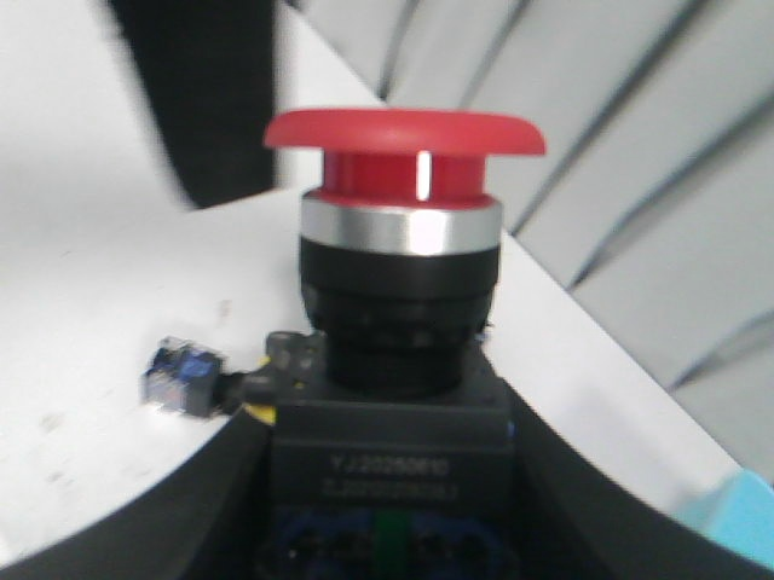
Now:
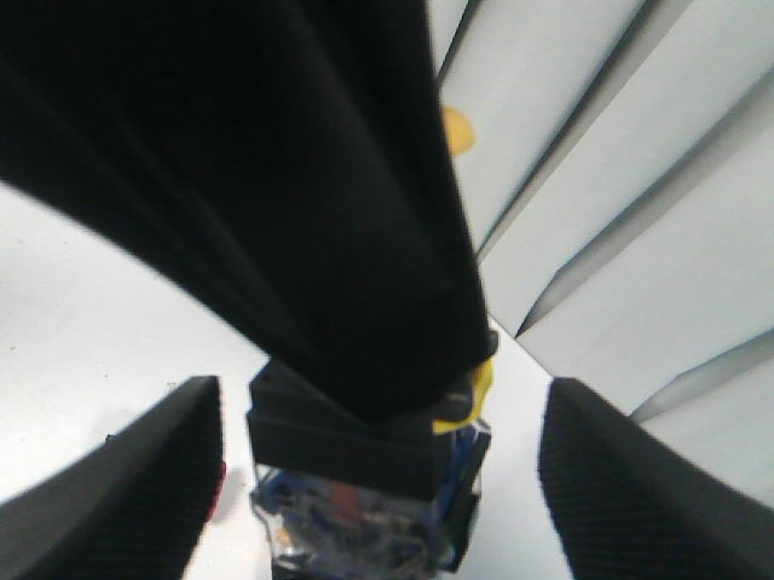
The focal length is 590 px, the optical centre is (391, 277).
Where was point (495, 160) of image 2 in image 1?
[563, 95]
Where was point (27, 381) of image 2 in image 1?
[84, 286]
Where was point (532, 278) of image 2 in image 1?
[594, 223]
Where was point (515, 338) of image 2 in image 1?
[568, 290]
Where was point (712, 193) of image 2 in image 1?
out of view
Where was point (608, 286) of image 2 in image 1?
[680, 227]
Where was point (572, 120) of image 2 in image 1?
[652, 46]
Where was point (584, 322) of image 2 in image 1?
[649, 268]
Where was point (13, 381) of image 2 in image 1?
[71, 285]
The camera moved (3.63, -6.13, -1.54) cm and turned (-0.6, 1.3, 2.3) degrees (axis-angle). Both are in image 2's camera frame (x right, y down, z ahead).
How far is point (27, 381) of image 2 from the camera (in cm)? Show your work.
In image 1: (84, 286)
Lens distortion: small
With the camera's turn undone = (84, 286) rotated by (0.6, -1.3, -2.3) degrees = (67, 293)
Parallax in y = 293 − 381 = -88 px
Pixels from centre = 293 − 277 = 16 px
Depth = (focal length × move down − pixels from centre × move ahead) ÷ parallax = (590 × (-6.13) − 16 × (-1.54)) ÷ (-88) = (-3616.7 − (-24.64)) ÷ (-88) = -3592.06 ÷ (-88) = 40.8 cm
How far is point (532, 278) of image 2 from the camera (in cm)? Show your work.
In image 1: (594, 223)
Lens distortion: small
With the camera's turn undone = (594, 223) rotated by (0.6, -1.3, -2.3) degrees = (577, 209)
Parallax in y = 209 − 278 = -69 px
Pixels from centre = 209 − 277 = -68 px
Depth = (focal length × move down − pixels from centre × move ahead) ÷ parallax = (590 × (-6.13) − (-68) × (-1.54)) ÷ (-69) = (-3616.7 − 104.72) ÷ (-69) = -3721.42 ÷ (-69) = 53.9 cm
